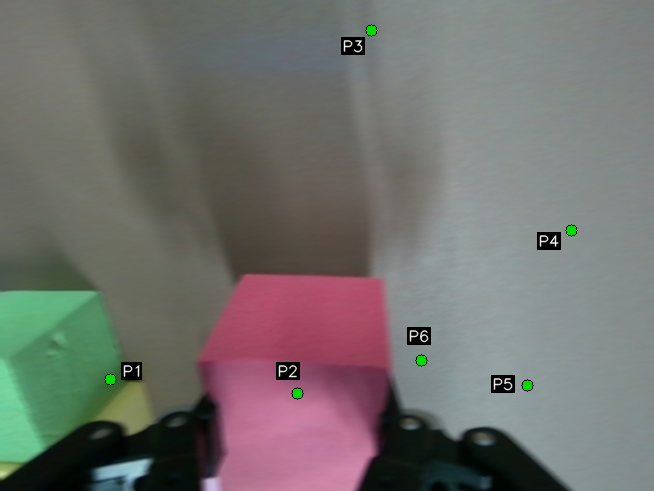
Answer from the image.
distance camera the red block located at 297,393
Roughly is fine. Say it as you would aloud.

twelve centimetres

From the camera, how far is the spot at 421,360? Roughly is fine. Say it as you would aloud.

twenty-one centimetres

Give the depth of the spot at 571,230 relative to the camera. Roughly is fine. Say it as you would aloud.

seventeen centimetres

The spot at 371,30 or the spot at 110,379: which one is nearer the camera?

the spot at 371,30

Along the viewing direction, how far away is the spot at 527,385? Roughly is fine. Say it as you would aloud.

twenty-one centimetres

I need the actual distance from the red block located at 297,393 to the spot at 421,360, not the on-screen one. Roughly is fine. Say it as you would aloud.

eleven centimetres

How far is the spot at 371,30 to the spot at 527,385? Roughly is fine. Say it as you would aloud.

nineteen centimetres

